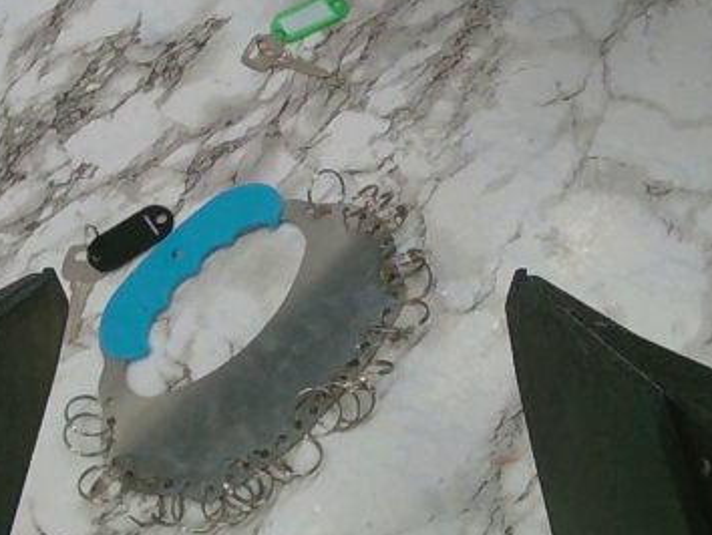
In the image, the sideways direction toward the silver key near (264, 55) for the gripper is left.
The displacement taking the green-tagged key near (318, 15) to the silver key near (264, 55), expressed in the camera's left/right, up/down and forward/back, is 0.032 m to the left, 0.025 m down and 0.007 m back.
